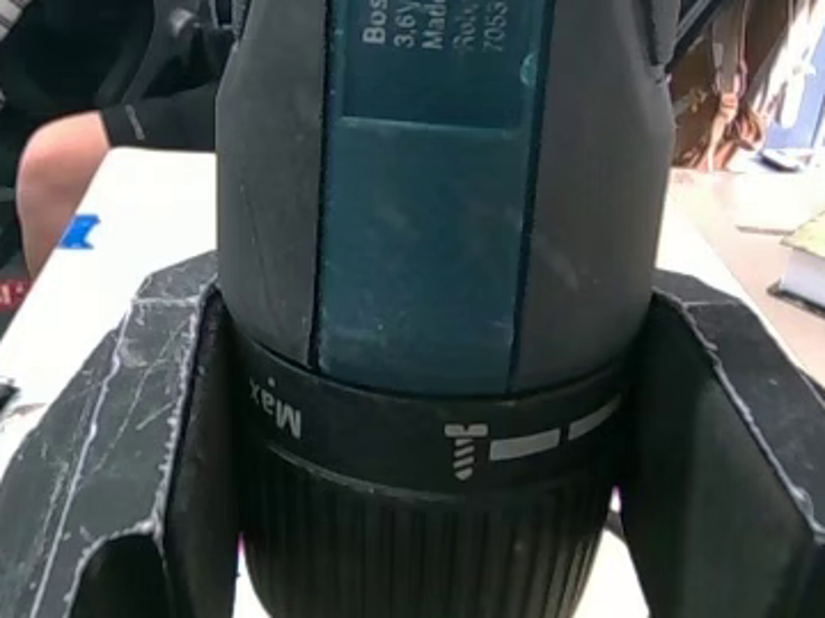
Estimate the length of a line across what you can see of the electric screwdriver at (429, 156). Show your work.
True size ≈ 3.4 cm
Edge pixels: (219, 148), (666, 165)
Apparent size = sqrt((666 - 219)^2 + (165 - 148)^2) = 447 px
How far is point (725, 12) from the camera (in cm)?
131.6
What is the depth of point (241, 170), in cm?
6.9
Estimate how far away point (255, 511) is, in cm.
7.8
